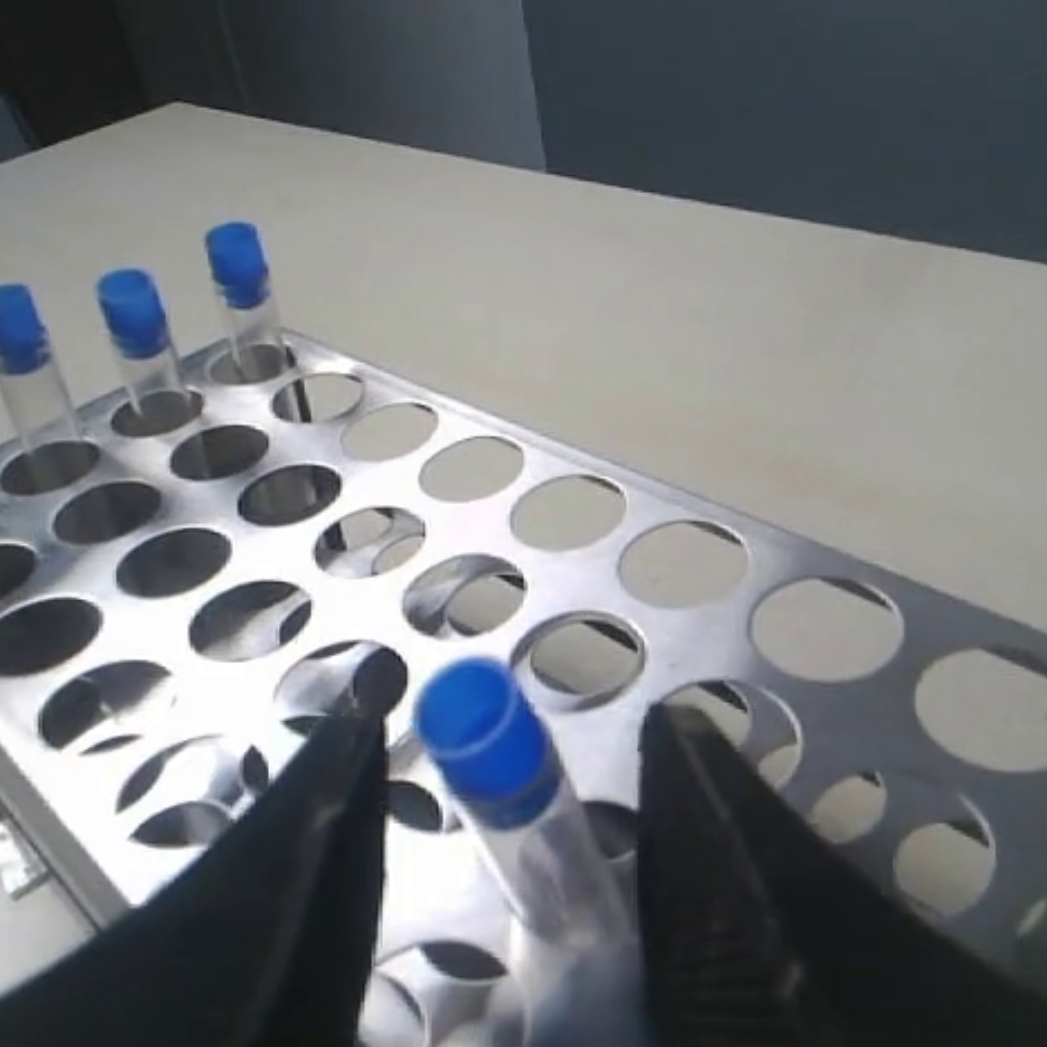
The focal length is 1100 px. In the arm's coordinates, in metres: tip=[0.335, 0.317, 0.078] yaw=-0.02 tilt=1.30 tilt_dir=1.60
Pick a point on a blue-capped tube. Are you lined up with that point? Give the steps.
Blue-capped tube: at (3, 312)
Going straight down, the gripper lands at: (515, 784)
Offset right in the image ≈ -0.101 m
Offset up in the image ≈ 0.122 m
Image right, in the arm's axes = (cos(yaw), sin(yaw)) = (cos(-0.02), sin(-0.02)) = (1.000, -0.020)
Image up, in the arm's axes = (-sin(yaw), cos(yaw)) = (0.020, 1.000)
Move = offset right · image right + offset up · image up = -0.101 · (1.000, -0.020) + 0.122 · (0.020, 1.000) = (-0.099, 0.124) m
New position = tip + move = (0.335, 0.317) + (-0.099, 0.124) = (0.236, 0.441) m
Length of the move = √((-0.099)² + 0.124²) = 0.159 m
Lined up (within 0.02 m)? 0.159 ≥ 0.02, so no
